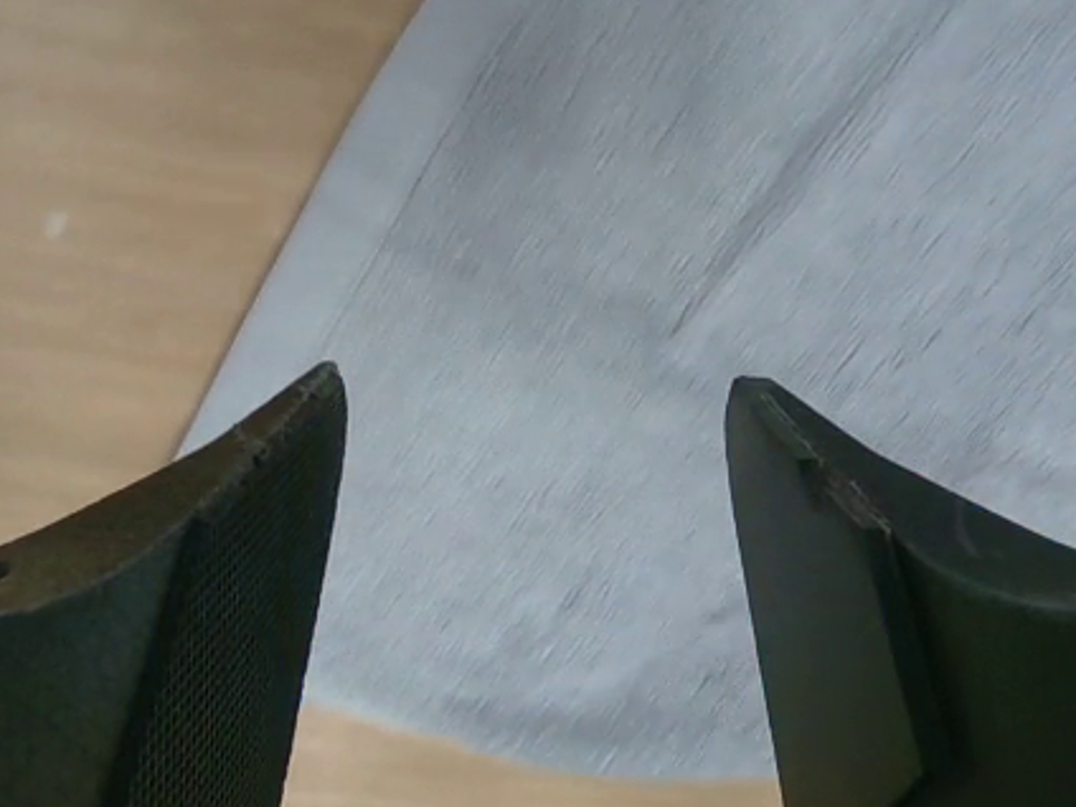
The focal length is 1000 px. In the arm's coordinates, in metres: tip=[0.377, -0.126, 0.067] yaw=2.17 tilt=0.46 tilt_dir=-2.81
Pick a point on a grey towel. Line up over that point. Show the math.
Grey towel: at (803, 77)
Where the gripper would land: (510, 251)
Offset right in the image ≈ 0.057 m
Offset up in the image ≈ 0.034 m
Image right, in the arm's axes = (cos(yaw), sin(yaw)) = (cos(2.17), sin(2.17)) = (-0.564, 0.826)
Image up, in the arm's axes = (-sin(yaw), cos(yaw)) = (-0.826, -0.564)
Move = offset right × image right + offset up × image up = 0.057 × (-0.564, 0.826) + 0.034 × (-0.826, -0.564) = (-0.060, 0.028) m
Goal = tip + move = (0.377, -0.126) + (-0.060, 0.028) = (0.317, -0.098) m
Distance to move = √((-0.060)² + 0.028²) = 0.066 m
Lined up already (within 0.02 m)? 0.066 ≥ 0.02, so no
